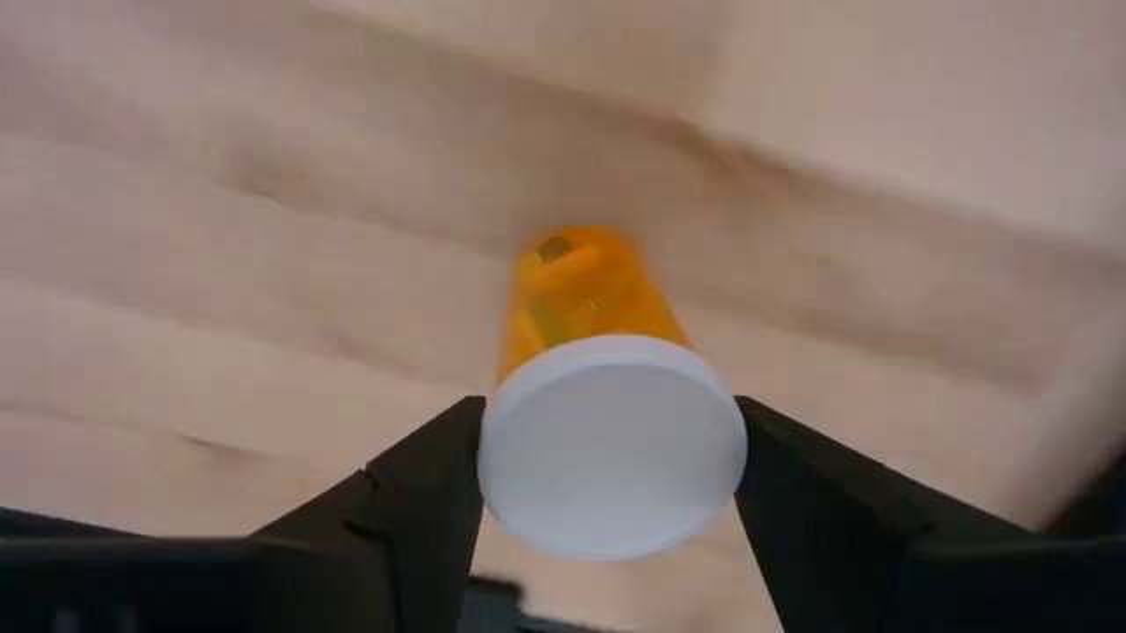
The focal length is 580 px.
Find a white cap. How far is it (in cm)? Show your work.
Pixel: (611, 458)
Endpoints: (481, 447), (746, 447)
Span in pixels = 746 - 481 = 265 px
Actual span: about 4.3 cm
Depth = focal length * actual span / span in pixels = 580 * 4.3 / 265 = 9.4 cm
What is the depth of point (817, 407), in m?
0.176
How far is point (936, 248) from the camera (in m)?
0.150
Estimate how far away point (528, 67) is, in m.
0.135
